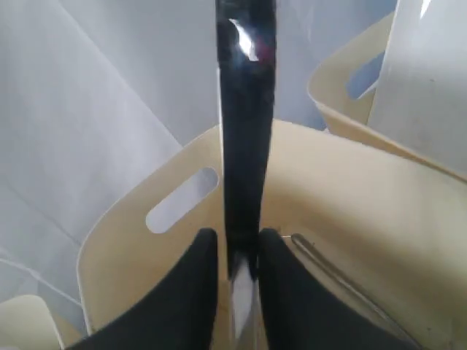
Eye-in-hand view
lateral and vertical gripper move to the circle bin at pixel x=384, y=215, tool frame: 9.6 centimetres right / 4.4 centimetres down.
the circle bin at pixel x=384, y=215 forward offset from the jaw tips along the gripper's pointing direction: 10.3 centimetres.
